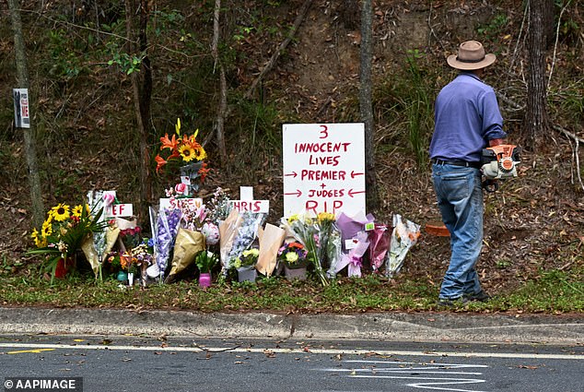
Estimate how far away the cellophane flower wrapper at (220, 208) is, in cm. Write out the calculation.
Endpoints: (217, 187), (217, 225)
Real size ≈ 37.0 cm
Apparent size = 225 - 187 = 38 px
Focal length ≈ 850 px
Depth = focal length × real size / apparent size = 850 × 37.0 / 38 = 827.6 cm
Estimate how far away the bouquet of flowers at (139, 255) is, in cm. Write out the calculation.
Endpoints: (146, 237), (146, 268)
Real size ≈ 28.2 cm
Apparent size = 268 - 237 = 31 px
Depth = focal length × real size / apparent size = 850 × 28.2 / 31 = 773.2 cm
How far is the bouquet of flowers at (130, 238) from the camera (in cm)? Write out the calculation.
Endpoints: (120, 238), (141, 232)
Real size ≈ 21.2 cm
Apparent size = √((141 - 120)² + (238 - 232)²) = 22 px
Depth = focal length × real size / apparent size = 850 × 21.2 / 22 = 819.1 cm
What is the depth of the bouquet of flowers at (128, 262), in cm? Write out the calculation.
Endpoints: (128, 251), (128, 272)
Real size ≈ 19.8 cm
Apparent size = 272 - 251 = 21 px
Depth = focal length × real size / apparent size = 850 × 19.8 / 21 = 801.4 cm
